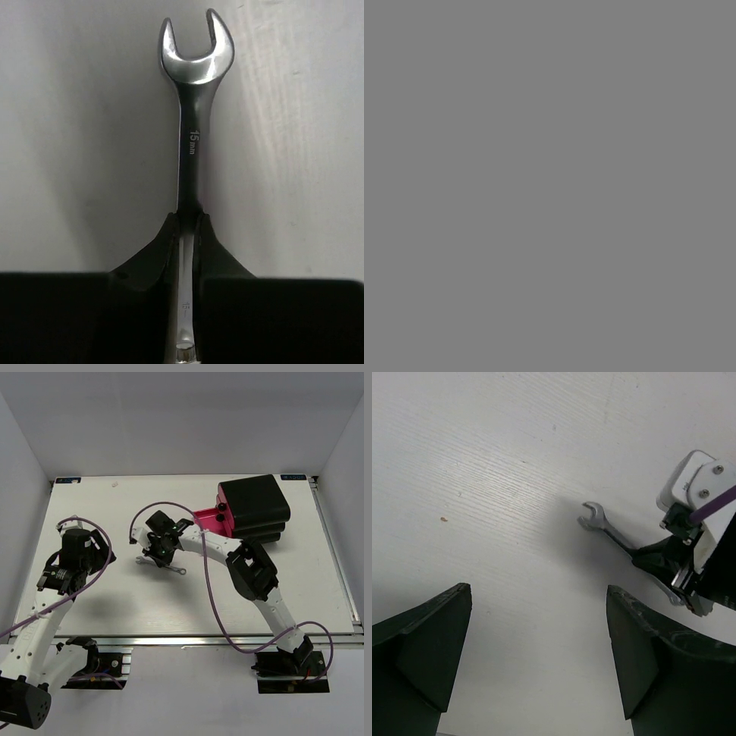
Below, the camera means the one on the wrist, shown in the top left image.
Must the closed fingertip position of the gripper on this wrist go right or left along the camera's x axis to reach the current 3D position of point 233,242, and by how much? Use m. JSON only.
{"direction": "right", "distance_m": 0.022}

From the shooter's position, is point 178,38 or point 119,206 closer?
point 178,38

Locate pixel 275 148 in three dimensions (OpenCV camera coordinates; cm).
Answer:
(4.3, -1.6, 13.4)

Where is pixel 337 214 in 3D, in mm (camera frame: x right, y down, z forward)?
(78, 16, 143)

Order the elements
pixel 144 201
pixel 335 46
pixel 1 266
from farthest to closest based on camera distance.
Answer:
1. pixel 1 266
2. pixel 144 201
3. pixel 335 46

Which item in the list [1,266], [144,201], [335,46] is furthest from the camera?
[1,266]

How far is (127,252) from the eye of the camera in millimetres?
161

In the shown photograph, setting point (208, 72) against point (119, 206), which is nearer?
point (208, 72)

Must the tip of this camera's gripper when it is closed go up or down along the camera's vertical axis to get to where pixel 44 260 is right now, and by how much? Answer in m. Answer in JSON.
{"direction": "down", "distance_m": 0.024}

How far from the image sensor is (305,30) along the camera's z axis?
116 mm

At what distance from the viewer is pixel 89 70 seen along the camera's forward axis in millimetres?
130

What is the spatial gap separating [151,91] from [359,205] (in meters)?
0.11

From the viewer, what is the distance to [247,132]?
0.13 meters

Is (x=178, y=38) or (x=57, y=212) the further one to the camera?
(x=57, y=212)

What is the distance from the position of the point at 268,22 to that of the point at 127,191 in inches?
3.81

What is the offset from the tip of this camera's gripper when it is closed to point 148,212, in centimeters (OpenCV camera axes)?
(-2.1, -0.4, 0.2)

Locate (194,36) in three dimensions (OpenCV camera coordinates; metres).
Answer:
(0.005, -0.059, 0.121)

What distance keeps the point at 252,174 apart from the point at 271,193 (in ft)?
0.04

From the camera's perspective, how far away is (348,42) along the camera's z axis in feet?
0.38

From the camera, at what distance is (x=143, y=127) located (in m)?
0.14

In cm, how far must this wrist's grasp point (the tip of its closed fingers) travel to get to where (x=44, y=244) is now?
8.0

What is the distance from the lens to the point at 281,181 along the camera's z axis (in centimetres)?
14.0

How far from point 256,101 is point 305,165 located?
0.04 m

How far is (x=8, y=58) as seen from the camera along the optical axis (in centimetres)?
13.1

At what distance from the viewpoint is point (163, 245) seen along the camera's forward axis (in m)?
0.10

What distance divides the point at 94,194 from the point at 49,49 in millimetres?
67

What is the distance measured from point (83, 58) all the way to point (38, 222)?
0.09 m
